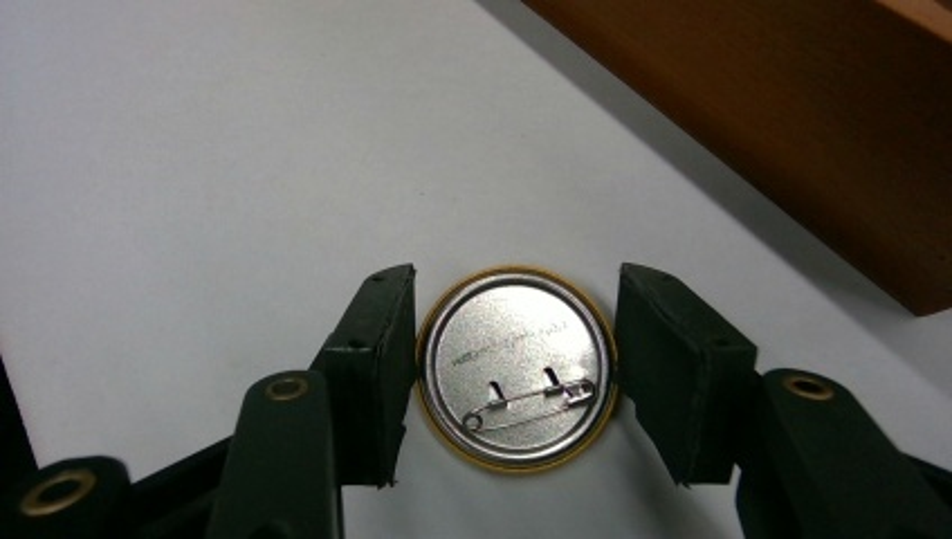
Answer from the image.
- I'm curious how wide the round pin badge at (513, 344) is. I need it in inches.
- 1.4 inches
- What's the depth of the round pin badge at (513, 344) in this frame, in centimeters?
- 9.2 centimeters
